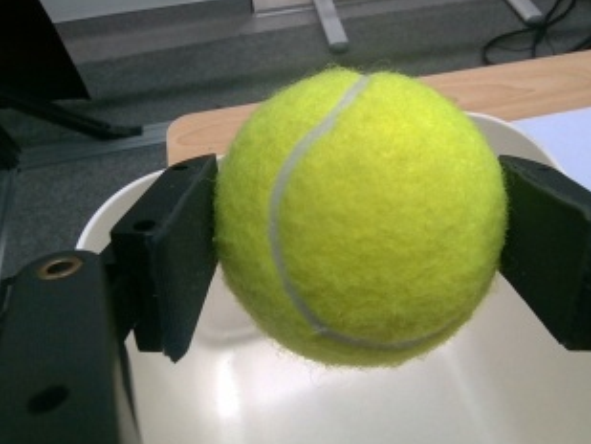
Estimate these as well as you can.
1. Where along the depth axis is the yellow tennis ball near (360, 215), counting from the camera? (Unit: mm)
83 mm
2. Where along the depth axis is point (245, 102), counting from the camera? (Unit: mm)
1387 mm
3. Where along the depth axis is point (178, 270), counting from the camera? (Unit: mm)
85 mm
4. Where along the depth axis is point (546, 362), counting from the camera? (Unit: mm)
197 mm
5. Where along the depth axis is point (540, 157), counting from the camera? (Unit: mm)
155 mm
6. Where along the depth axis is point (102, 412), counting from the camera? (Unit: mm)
50 mm
